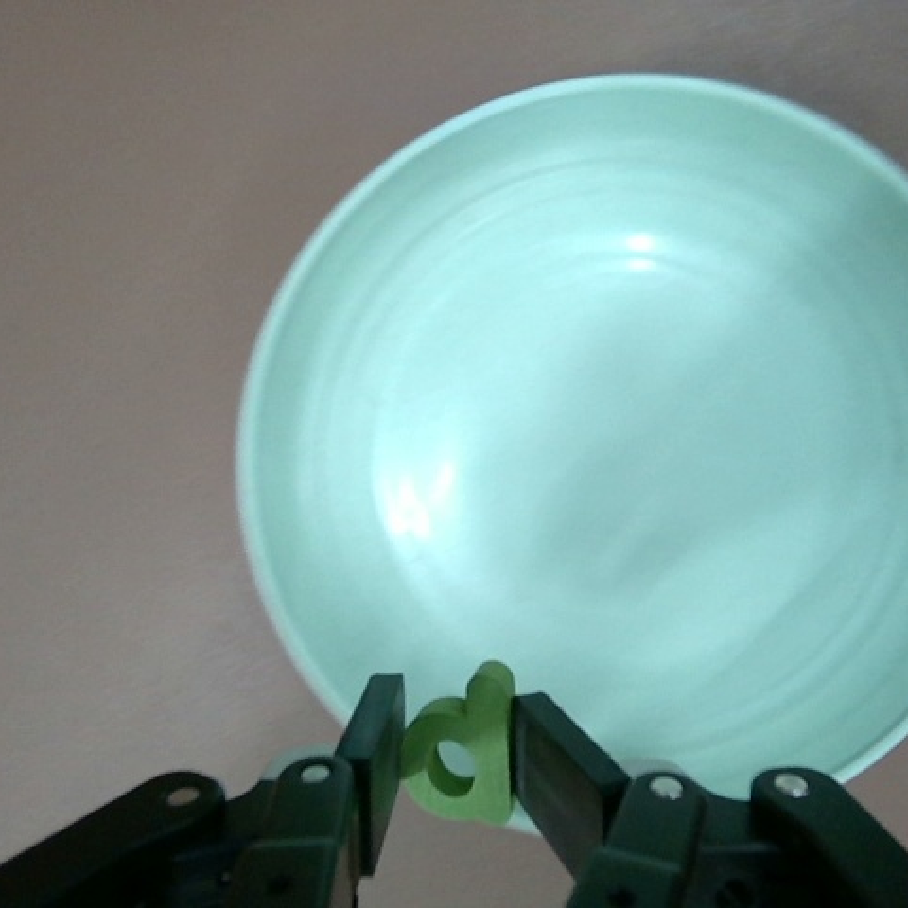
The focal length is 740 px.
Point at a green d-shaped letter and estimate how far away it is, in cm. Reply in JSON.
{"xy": [473, 723], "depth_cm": 14.2}
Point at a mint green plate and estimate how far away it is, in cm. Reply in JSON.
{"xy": [638, 388], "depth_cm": 20.6}
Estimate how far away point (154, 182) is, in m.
0.216
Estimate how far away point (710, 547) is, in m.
0.211
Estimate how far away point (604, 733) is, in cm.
21.8
